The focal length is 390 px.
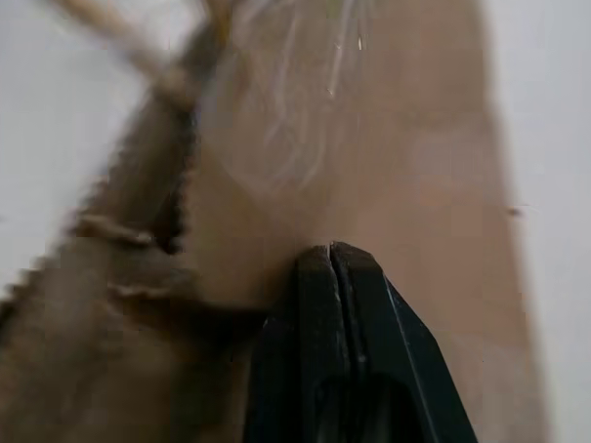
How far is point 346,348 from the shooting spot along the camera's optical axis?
6.2 centimetres

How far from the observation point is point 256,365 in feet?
0.203

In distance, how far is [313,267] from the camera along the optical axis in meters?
0.077

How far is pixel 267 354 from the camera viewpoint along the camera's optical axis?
0.208 feet

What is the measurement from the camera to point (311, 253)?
0.274 ft

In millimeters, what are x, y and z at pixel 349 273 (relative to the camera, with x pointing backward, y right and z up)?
(-73, 10, -10)

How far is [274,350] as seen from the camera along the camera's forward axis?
6.4 centimetres

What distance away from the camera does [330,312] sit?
67 mm

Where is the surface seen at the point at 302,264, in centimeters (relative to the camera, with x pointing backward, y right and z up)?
(-7.7, 0.1, -0.9)

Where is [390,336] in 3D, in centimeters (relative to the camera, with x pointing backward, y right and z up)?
(-6.3, 1.5, -1.9)

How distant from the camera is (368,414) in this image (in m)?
0.061

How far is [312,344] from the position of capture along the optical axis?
0.061 m
